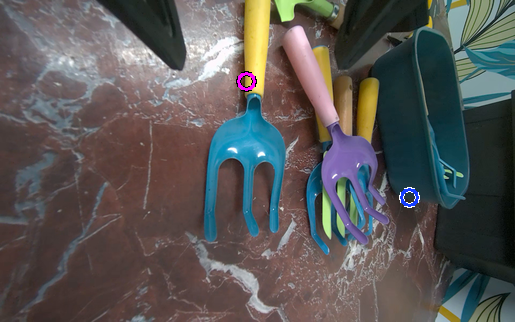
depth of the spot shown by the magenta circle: 163 mm
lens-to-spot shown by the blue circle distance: 286 mm
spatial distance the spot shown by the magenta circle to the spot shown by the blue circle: 301 mm
